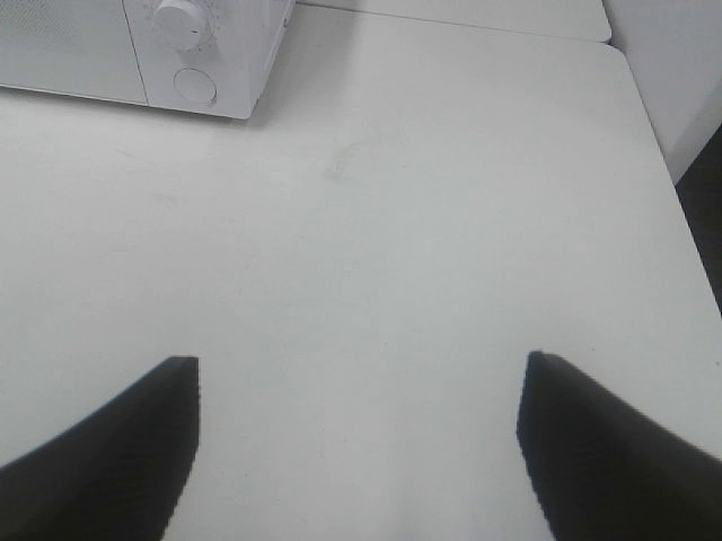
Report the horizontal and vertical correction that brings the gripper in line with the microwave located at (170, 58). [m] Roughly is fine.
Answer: Move 0.15m to the left and 0.05m up to align with the microwave located at (170, 58).
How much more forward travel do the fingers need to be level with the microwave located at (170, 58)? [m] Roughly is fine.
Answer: 0.40m or so.
